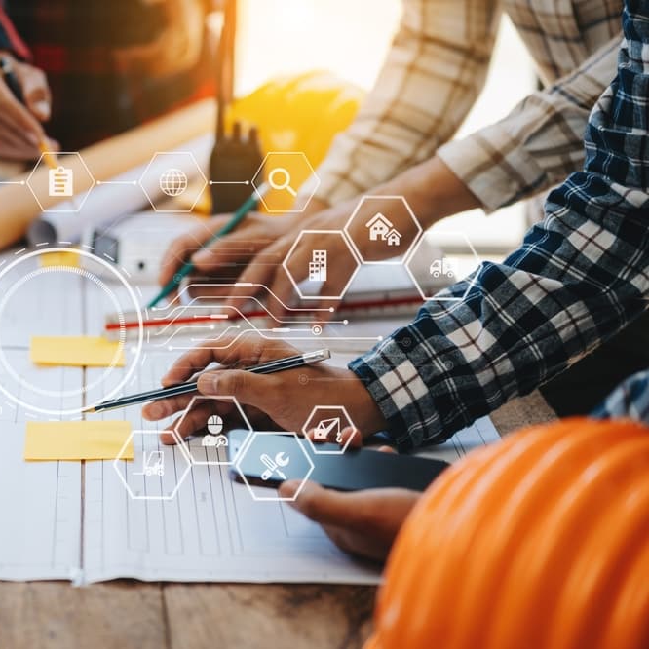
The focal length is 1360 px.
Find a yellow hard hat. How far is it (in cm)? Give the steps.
Location: (296, 121)
Edge pixels: (197, 207), (347, 82)
Apparent span = √((347 - 197)² + (207 - 82)²) = 195 px
True span ≈ 18.7 cm
Distance = focal length × true span / apparent span = 1360 × 18.7 / 195 = 130.4 cm
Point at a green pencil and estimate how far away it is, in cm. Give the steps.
Location: (209, 243)
Edge pixels: (149, 308), (266, 183)
Apparent span = √((266 - 149)² + (308 - 183)²) = 171 px
True span ≈ 14.5 cm
Distance = focal length × true span / apparent span = 1360 × 14.5 / 171 = 115.3 cm
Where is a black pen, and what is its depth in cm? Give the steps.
Location: (193, 384)
Edge pixels: (84, 411), (329, 353)
Apparent span = √((329 - 84)² + (411 - 353)²) = 252 px
True span ≈ 18.4 cm
Distance = focal length × true span / apparent span = 1360 × 18.4 / 252 = 99.3 cm
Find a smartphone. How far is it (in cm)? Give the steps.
Location: (331, 465)
Edge pixels: (230, 455), (437, 475)
Apparent span = √((437 - 230)² + (475 - 455)²) = 208 px
True span ≈ 14.4 cm
Distance = focal length × true span / apparent span = 1360 × 14.4 / 208 = 94.2 cm
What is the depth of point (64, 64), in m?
1.47
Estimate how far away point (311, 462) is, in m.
0.95
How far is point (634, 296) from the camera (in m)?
0.97
